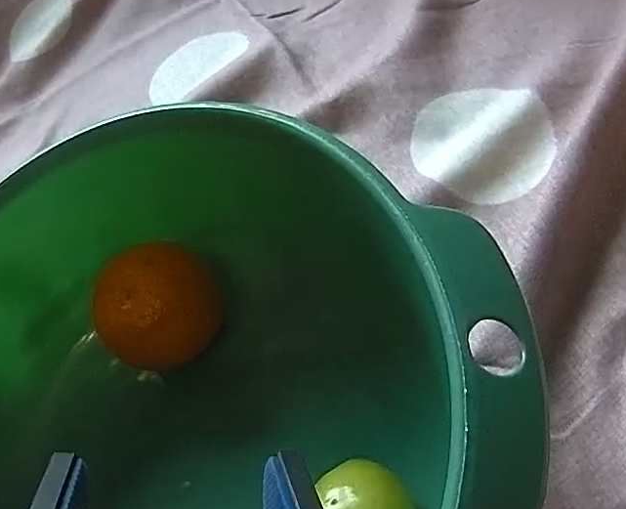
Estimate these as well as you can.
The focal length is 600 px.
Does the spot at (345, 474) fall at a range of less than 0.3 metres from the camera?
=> yep
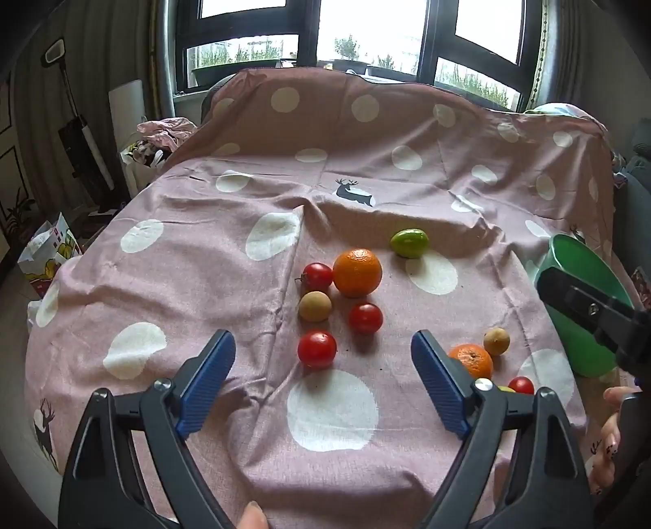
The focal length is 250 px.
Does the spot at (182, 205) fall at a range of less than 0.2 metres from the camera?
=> nope
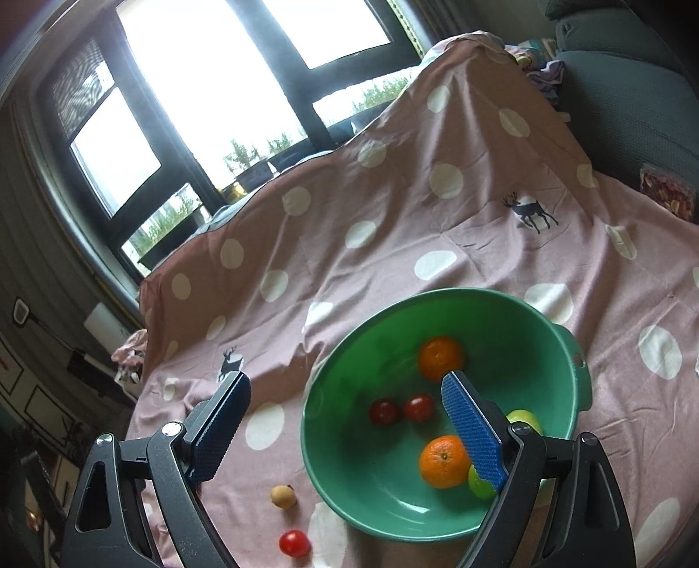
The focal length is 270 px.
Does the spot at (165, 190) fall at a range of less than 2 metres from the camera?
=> yep
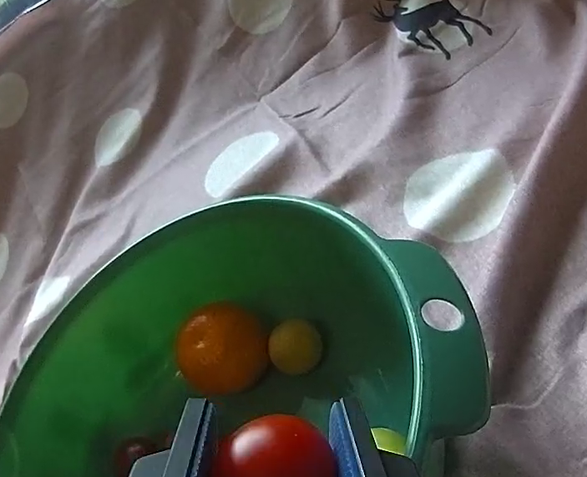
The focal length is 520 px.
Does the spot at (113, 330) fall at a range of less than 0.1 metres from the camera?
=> nope
